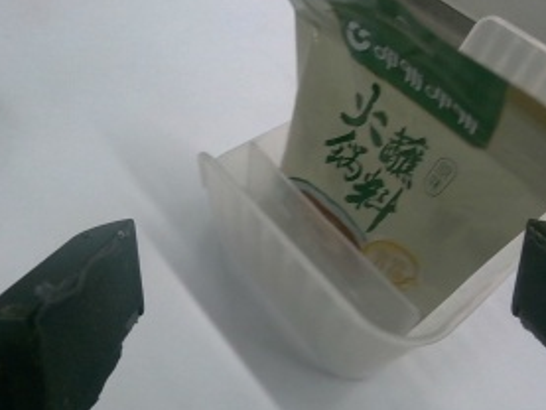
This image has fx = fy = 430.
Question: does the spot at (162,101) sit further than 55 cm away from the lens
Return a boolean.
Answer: False

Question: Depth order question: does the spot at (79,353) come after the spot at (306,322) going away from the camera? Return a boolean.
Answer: False

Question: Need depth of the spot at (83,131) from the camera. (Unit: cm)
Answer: I'd estimate 31.1 cm.

